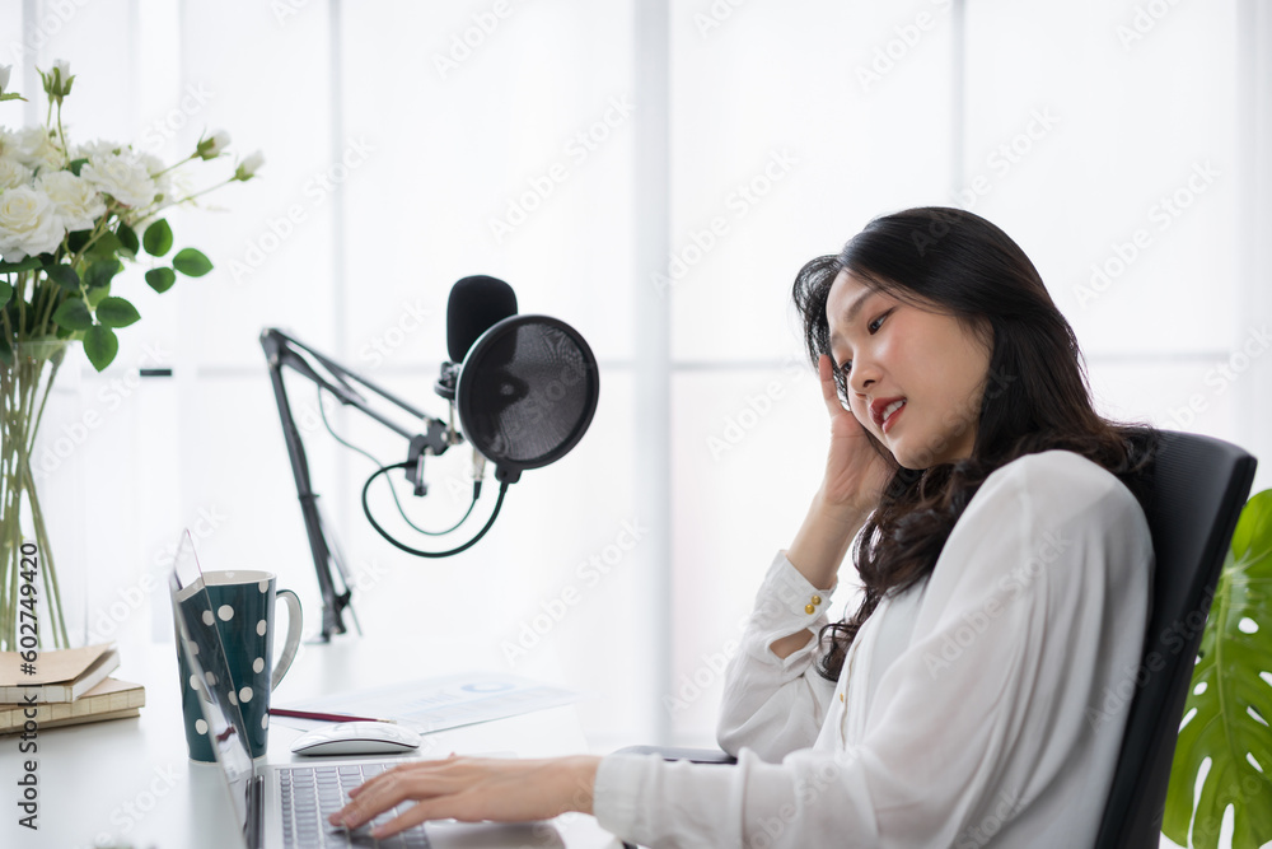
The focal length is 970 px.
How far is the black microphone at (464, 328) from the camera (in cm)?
110.4
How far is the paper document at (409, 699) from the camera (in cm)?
123.1
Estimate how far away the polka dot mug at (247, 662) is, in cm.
97.2
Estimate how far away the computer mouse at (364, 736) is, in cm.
101.3
